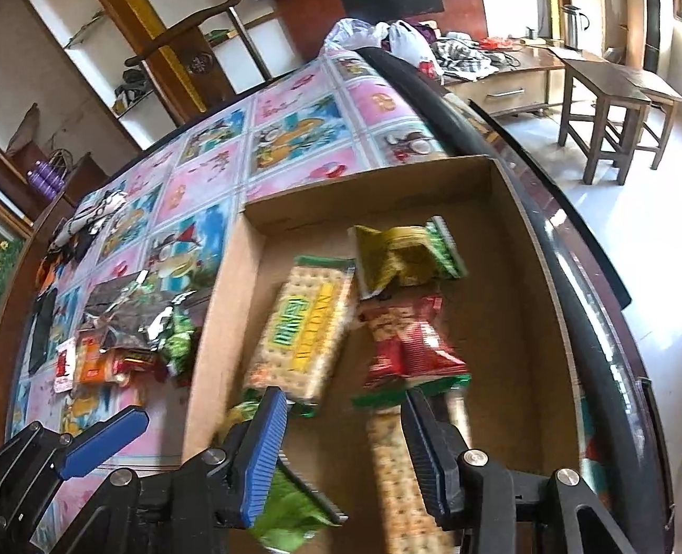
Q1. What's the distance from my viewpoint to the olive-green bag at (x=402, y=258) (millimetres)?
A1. 192 mm

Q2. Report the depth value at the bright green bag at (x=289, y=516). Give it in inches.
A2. 5.1 in

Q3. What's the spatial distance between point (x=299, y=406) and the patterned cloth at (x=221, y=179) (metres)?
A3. 0.322 m

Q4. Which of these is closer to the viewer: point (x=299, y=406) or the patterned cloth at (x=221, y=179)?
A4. point (x=299, y=406)

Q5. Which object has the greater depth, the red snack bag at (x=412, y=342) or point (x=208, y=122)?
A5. point (x=208, y=122)

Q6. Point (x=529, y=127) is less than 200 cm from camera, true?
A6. yes

